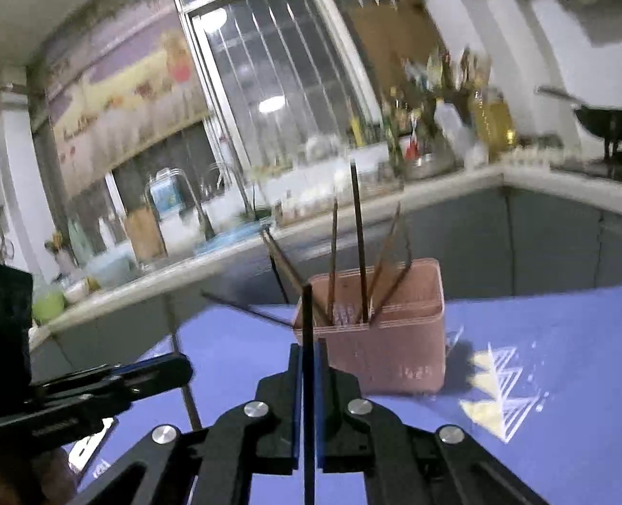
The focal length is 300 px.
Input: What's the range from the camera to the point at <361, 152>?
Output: Close to 48.8 inches.
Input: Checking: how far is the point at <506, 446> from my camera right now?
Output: Roughly 7.2 inches from the viewpoint.
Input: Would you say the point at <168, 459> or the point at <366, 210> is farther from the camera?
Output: The point at <366, 210> lies farther out.
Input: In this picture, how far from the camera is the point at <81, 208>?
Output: The camera is 52.6 inches from the point at <81, 208>.
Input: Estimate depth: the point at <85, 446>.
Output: The point at <85, 446> sits about 12.1 inches away.
